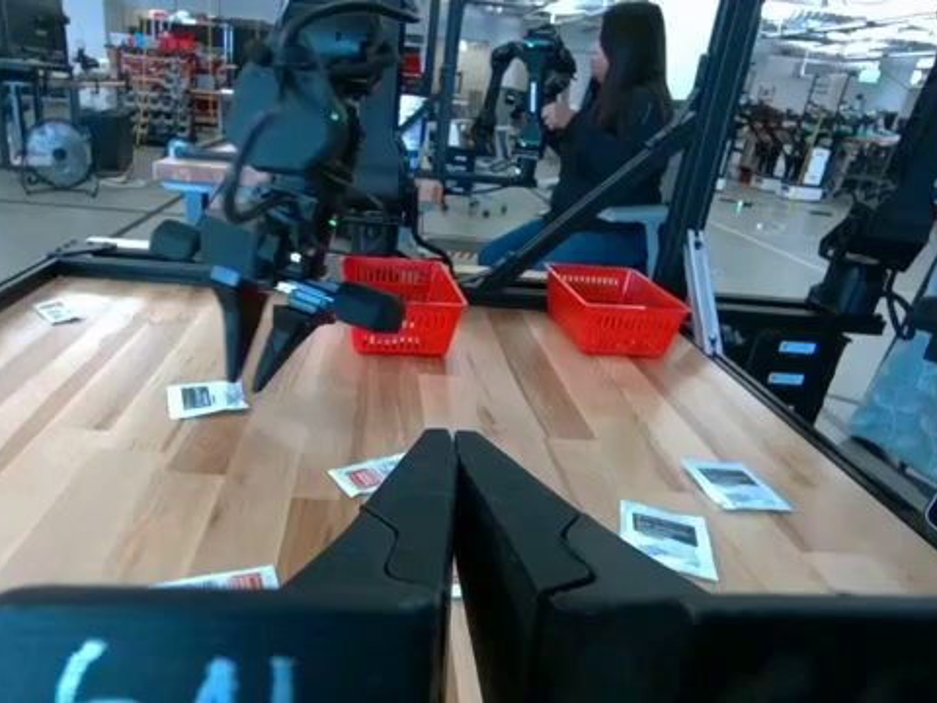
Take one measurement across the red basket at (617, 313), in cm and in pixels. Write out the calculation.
True size ≈ 14.3 cm
Opposite edges: (548, 307), (685, 315)
Size in the image = √((685 - 548)² + (315 - 307)²) = 137 px
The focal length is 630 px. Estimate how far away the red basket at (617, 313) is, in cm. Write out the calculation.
Depth = focal length × true size / size in the image = 630 × 14.3 / 137 = 65.8 cm
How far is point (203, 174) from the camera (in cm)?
175.4
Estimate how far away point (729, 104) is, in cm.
69.7
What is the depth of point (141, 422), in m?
0.46
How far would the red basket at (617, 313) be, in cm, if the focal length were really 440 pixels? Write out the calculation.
Depth = focal length × true size / size in the image = 440 × 14.3 / 137 = 45.9 cm
